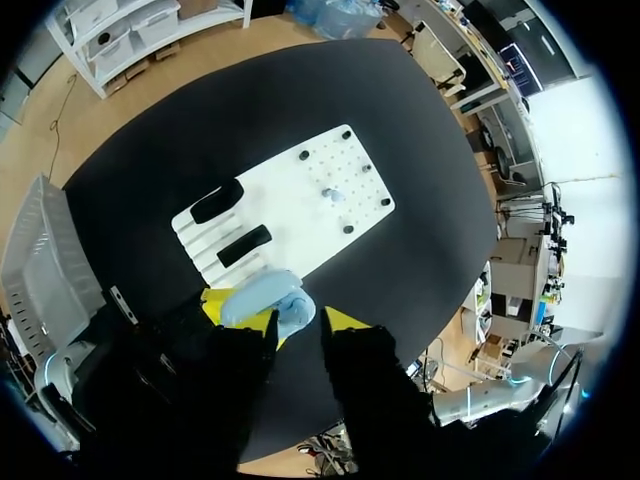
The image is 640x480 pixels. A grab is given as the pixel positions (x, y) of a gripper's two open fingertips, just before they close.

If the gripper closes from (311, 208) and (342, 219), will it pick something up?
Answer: No

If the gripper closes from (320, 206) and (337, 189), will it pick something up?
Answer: Yes

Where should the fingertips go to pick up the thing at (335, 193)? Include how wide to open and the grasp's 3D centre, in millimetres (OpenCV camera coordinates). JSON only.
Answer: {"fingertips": [[314, 193], [345, 201]], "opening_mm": 46, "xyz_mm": [31, -48, 281]}

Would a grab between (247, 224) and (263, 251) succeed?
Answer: Yes

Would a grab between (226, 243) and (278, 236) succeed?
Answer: No

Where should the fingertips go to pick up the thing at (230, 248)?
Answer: [[234, 230], [253, 260]]

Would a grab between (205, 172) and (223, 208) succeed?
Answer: No

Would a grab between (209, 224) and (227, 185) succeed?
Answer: No

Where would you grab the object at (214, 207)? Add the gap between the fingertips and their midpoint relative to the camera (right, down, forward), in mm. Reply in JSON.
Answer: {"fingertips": [[209, 188], [228, 222]], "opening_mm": 48, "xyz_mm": [-107, -34, 239]}

